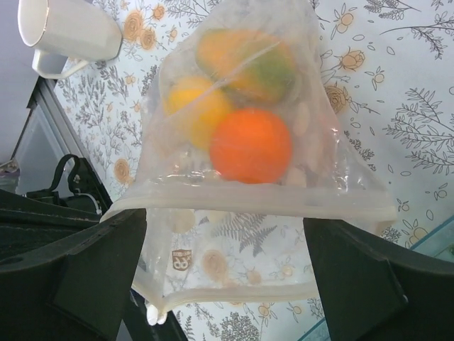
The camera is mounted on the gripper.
From the end effector fingertips to the white cup it is 355 mm.
